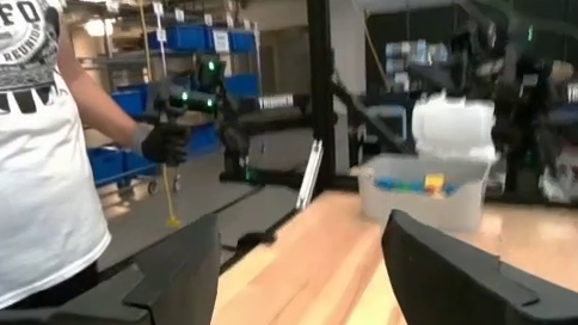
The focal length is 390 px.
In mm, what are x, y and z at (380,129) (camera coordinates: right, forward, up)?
(176, 763, 64)

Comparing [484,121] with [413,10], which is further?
[413,10]

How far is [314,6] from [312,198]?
385mm

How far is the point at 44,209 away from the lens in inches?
24.35

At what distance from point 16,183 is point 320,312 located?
0.510 m

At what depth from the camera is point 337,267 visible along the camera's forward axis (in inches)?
20.37

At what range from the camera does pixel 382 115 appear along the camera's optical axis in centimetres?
269.5

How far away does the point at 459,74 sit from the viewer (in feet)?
1.897

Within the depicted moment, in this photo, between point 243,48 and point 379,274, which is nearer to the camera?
point 379,274

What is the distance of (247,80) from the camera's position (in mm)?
4585

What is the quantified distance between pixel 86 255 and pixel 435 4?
15.647ft

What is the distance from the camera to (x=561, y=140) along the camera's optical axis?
665 millimetres

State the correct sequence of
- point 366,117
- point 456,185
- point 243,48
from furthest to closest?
1. point 243,48
2. point 366,117
3. point 456,185

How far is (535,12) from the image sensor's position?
13.164ft

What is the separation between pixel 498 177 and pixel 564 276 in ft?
0.951

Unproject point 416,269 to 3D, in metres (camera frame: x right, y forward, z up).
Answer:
(0.028, 0.086, -0.024)

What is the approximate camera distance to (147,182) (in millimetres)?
3810

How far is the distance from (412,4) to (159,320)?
5189mm

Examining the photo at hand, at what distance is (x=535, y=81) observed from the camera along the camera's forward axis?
62.1 centimetres

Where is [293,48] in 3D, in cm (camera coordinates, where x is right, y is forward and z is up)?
(4.4, 481.7, 142.2)

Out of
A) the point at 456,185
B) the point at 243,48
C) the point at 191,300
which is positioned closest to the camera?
the point at 191,300

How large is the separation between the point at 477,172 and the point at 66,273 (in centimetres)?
74.1

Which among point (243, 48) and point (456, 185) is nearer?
point (456, 185)
